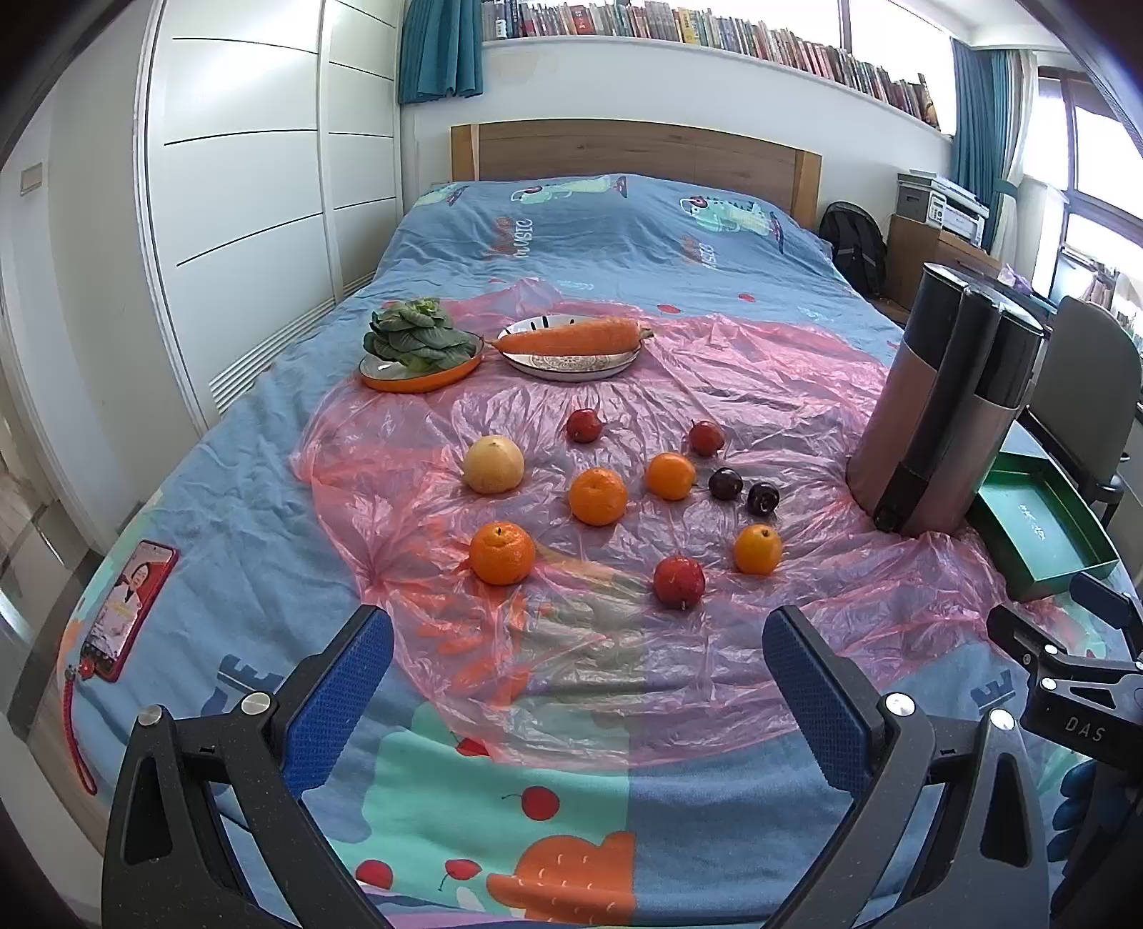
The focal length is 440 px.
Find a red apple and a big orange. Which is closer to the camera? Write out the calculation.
Red apple: pixel (680, 582), depth: about 27.2 cm
Big orange: pixel (669, 475), depth: about 35.2 cm
Depths: 27.2 < 35.2
Closer: red apple
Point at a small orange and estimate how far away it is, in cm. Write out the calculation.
Position in the image: (501, 553)
Edges: (469, 553), (534, 553)
Span in the image = 534 - 469 = 65 px
Actual span: about 4.4 cm
Depth = focal length * actual span / span in the image = 440 * 4.4 / 65 = 29.8 cm
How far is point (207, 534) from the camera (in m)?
0.315
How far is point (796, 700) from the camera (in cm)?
8.5
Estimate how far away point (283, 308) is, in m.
0.970
